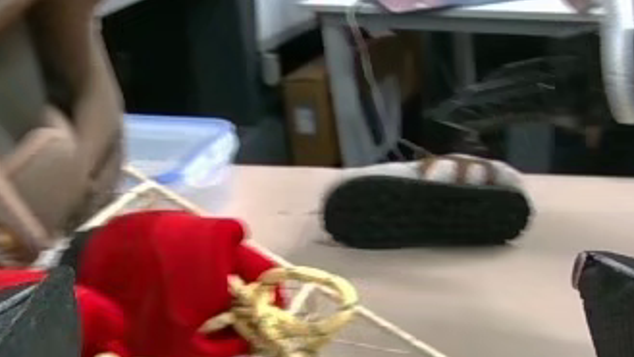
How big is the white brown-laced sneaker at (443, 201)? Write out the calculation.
Actual size: about 14.7 cm
Opposite edges: (324, 204), (528, 199)
Apparent size = sqrt((528 - 324)^2 + (204 - 199)^2) = 204 px
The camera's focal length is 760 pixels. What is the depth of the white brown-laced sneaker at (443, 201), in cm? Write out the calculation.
Distance from the camera = focal length * actual size / apparent size = 760 * 14.7 / 204 = 54.8 cm
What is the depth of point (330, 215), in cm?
58.1
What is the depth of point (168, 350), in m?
0.254
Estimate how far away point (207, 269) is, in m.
0.246
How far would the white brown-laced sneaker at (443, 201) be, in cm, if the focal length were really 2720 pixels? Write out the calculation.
Distance from the camera = focal length * actual size / apparent size = 2720 * 14.7 / 204 = 196.0 cm
